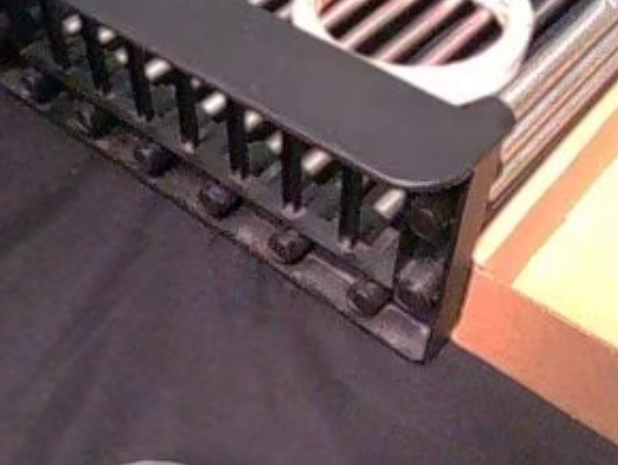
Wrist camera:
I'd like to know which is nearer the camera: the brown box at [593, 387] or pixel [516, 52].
the brown box at [593, 387]
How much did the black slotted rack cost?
Can't tell from a photo.
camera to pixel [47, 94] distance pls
33.2 cm
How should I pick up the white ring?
Grip it by its rim, keeping clear of the metal rods beneath it.
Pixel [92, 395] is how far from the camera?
24.7 cm
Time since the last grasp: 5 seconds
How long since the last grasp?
5 seconds
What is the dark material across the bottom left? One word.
Cloth
